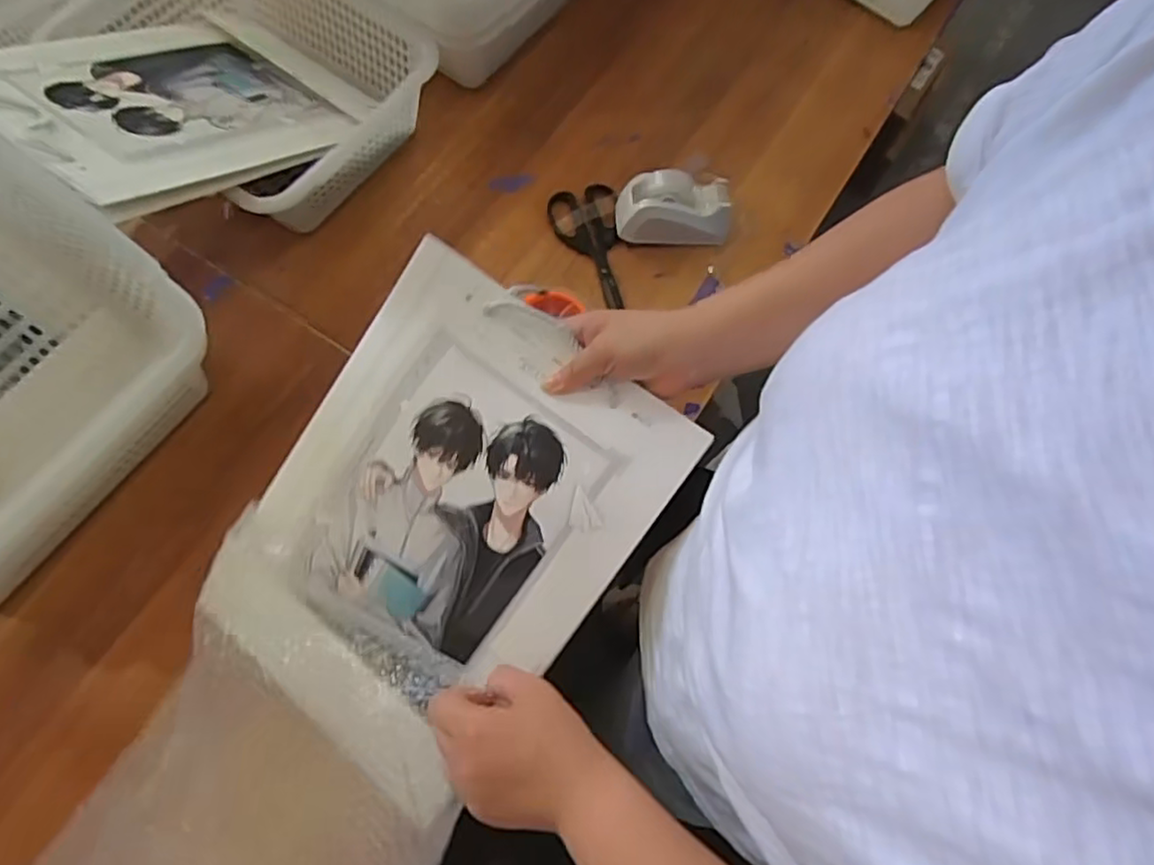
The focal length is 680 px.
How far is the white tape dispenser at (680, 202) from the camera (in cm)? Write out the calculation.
Endpoints: (615, 207), (731, 207)
Physical size ~ 12.5 cm
Apparent size = 731 - 615 = 116 px
Depth = focal length * physical size / apparent size = 680 * 12.5 / 116 = 73.3 cm
